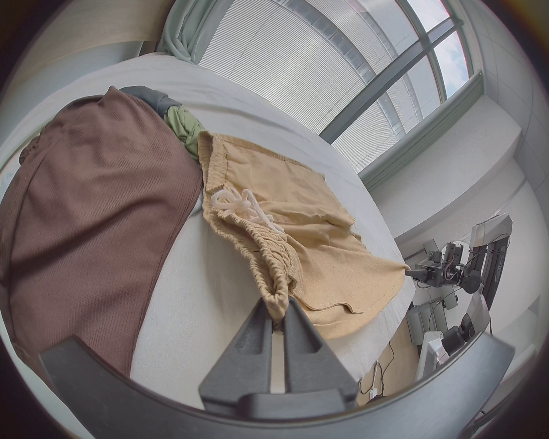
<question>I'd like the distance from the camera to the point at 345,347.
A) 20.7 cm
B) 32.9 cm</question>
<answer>A) 20.7 cm</answer>
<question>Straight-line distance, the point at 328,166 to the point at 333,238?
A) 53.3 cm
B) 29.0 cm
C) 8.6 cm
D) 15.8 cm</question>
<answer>A) 53.3 cm</answer>
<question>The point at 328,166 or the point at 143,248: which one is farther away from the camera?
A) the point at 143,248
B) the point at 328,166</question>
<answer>B) the point at 328,166</answer>
